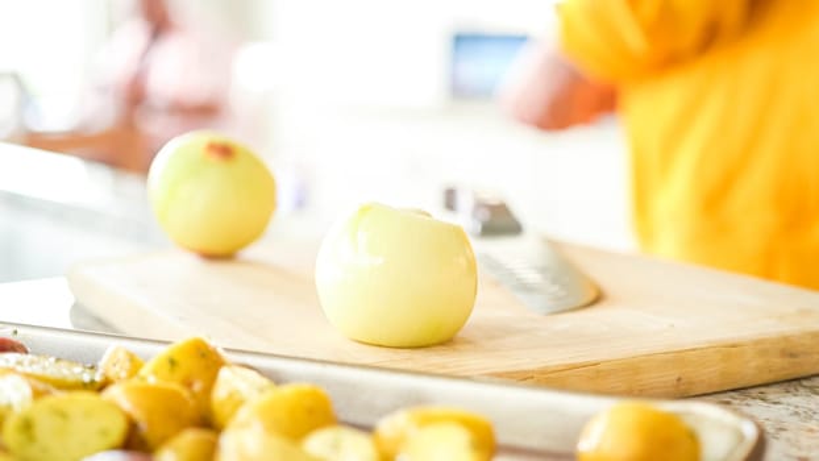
<question>What's the distance to the herb-seasoned potato at (287, 410) from the camera position? Reply in plain English.</question>
<answer>It's roughly 0.816 m from the lens.</answer>
